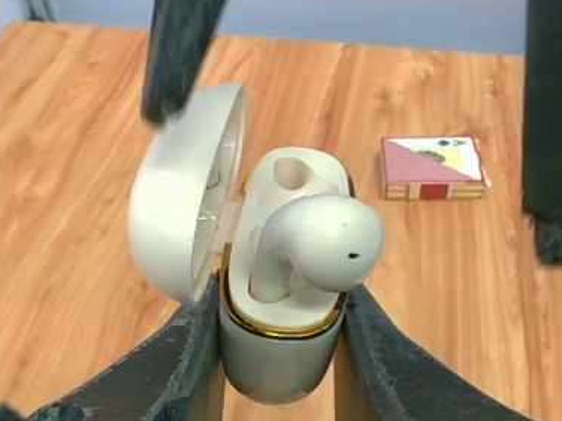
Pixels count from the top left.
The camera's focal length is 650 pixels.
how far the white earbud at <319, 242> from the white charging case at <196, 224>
1.9 centimeters
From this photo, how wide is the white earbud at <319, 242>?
1.5 centimeters
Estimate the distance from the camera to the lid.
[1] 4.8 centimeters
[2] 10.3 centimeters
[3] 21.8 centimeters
[2]
